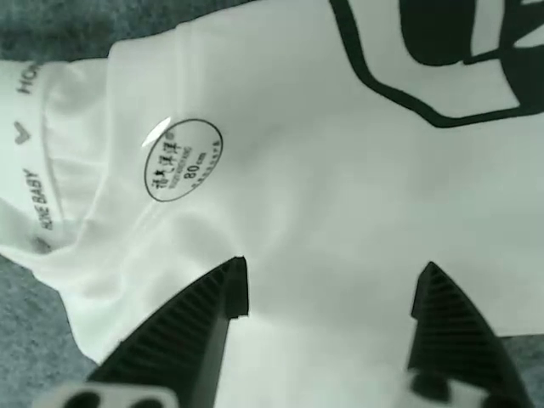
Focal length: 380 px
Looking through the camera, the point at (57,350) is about 17.2 centimetres away.
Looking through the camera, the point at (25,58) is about 11.7 centimetres away.
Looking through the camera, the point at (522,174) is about 14.1 centimetres away.
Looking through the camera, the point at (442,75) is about 12.7 centimetres away.
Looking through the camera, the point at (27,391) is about 18.5 centimetres away.
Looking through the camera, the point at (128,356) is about 9.7 centimetres away.
